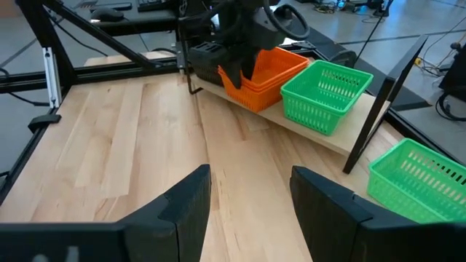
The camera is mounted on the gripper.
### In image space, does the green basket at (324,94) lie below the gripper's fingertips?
No.

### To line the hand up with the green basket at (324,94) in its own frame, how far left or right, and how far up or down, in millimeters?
You'd move 185 mm to the right and 43 mm down.

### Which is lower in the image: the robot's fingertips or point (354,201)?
Point (354,201) is lower in the image.

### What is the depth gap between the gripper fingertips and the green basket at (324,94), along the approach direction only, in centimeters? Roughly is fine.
40 cm or so.

